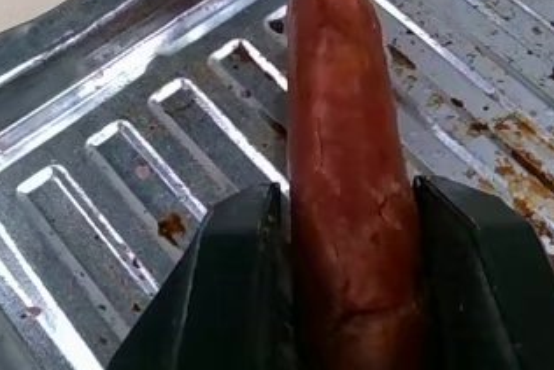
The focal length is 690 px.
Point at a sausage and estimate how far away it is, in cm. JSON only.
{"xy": [353, 232], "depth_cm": 8.6}
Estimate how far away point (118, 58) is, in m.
0.127
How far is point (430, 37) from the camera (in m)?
0.134
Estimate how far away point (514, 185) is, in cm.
11.7
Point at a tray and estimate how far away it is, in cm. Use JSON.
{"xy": [27, 183], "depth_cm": 11.5}
